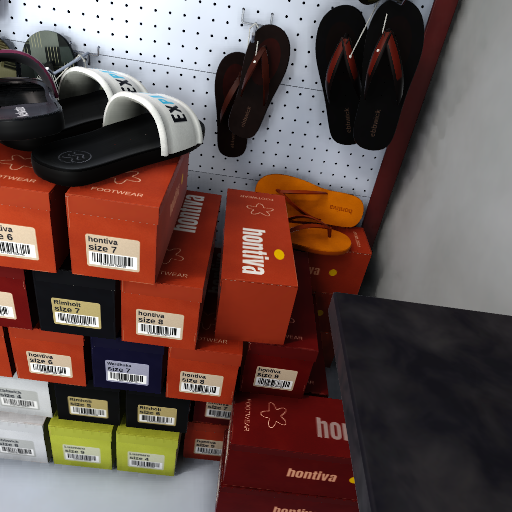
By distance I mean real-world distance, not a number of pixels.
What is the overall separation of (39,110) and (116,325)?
0.287 meters

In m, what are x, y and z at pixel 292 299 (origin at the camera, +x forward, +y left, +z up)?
(0.631, -0.049, -0.059)

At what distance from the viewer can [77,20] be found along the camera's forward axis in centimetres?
81.5

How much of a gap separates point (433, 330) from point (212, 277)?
442 millimetres

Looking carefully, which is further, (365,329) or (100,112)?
(100,112)

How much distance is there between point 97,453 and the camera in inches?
31.46

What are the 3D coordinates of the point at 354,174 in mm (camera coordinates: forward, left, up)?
(965, -204, 169)

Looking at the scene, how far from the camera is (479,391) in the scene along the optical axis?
1.174 ft

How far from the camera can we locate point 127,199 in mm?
518

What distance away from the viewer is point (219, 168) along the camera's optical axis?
965 millimetres

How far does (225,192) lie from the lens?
3.266 feet

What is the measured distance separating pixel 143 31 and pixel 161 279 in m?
0.494

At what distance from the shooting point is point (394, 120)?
2.570 ft

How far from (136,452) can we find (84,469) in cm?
10.8

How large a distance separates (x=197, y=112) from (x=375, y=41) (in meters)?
0.348

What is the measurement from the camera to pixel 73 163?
1.747 feet

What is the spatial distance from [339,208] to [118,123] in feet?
1.650

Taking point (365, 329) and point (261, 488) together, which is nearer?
point (365, 329)

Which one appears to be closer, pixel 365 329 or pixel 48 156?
pixel 365 329

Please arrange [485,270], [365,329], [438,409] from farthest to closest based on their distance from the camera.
1. [485,270]
2. [365,329]
3. [438,409]

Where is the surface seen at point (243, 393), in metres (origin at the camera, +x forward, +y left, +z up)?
(0.733, 0.020, -0.217)

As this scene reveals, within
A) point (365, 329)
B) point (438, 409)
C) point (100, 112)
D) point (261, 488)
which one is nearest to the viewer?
point (438, 409)

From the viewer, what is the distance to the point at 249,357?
69.3 cm
